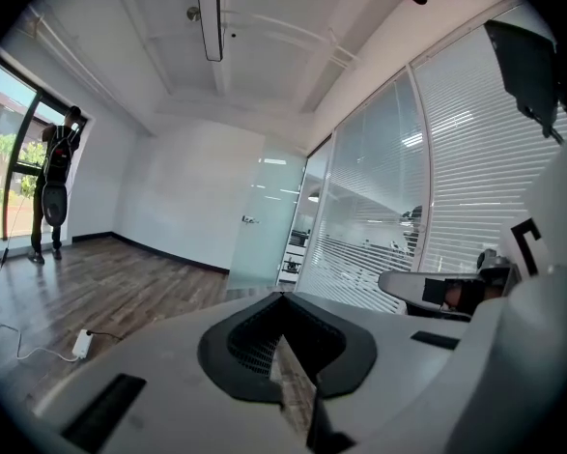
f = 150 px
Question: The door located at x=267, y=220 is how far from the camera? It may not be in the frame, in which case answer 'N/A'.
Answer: 217 cm

